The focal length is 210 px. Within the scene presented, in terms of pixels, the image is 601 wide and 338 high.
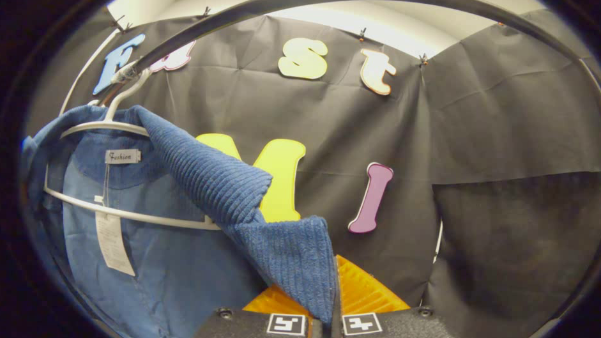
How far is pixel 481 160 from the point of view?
0.508m

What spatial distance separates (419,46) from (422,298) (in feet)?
5.364

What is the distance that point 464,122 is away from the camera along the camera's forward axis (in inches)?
23.47

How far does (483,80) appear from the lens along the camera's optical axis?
478 millimetres

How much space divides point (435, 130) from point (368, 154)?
38.4 cm

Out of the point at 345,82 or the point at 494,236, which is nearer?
the point at 494,236

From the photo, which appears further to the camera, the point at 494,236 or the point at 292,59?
the point at 292,59

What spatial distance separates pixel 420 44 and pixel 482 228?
1284mm

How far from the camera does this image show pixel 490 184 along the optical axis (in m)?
0.458

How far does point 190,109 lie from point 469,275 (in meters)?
1.166

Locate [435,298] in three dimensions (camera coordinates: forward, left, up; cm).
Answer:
(56.0, -55.6, -62.3)

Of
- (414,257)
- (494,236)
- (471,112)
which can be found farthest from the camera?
(414,257)

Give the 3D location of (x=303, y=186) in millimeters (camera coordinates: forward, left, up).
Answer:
(621, -7, -62)

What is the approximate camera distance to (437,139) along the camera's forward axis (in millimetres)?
732

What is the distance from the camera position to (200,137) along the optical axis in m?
0.528

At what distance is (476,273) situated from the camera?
0.438 metres

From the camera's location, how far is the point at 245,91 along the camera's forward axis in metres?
0.591
